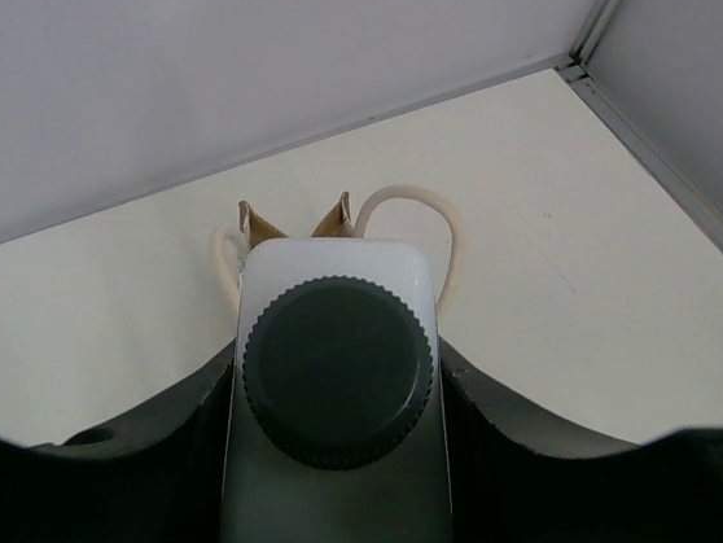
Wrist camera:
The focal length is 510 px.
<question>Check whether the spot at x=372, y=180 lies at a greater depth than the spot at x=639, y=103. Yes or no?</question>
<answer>No.</answer>
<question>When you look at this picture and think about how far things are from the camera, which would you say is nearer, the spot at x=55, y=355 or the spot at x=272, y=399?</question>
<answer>I'd say the spot at x=272, y=399.</answer>
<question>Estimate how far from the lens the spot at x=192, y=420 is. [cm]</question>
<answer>The depth is 8.2 cm.</answer>
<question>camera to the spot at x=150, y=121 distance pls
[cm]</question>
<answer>The depth is 55.5 cm.</answer>
